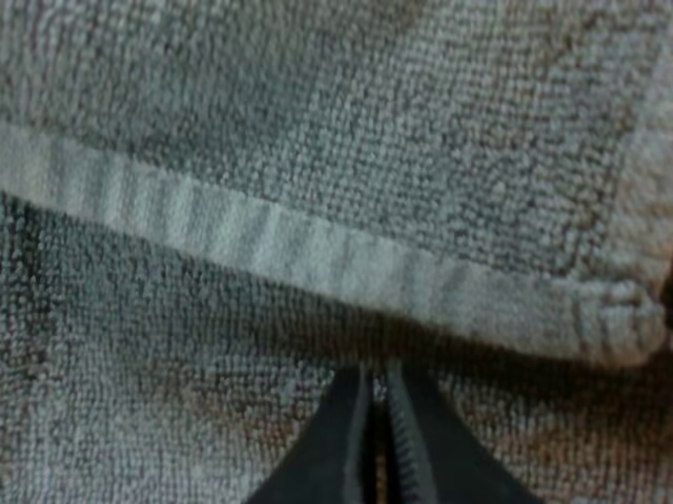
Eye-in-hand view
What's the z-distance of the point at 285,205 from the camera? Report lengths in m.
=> 0.120 m
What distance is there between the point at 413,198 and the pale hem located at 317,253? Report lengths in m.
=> 0.021 m
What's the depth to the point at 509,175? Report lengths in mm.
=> 107 mm
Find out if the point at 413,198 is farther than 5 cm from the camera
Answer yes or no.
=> Yes
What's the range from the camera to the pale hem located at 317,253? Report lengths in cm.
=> 11.8 cm
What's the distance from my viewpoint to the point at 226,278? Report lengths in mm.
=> 132 mm
